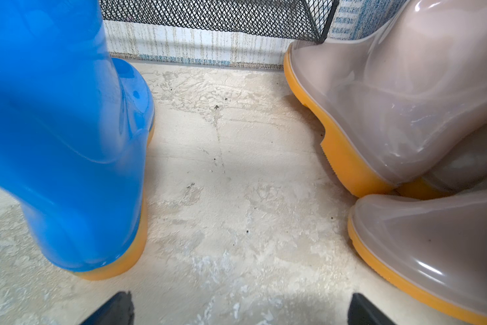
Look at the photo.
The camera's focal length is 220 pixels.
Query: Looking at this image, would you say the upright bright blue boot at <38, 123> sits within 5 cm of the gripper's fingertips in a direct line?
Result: no
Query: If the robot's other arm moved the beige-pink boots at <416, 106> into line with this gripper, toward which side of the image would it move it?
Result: left
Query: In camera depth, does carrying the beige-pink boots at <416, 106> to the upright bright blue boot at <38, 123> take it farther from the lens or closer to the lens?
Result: closer
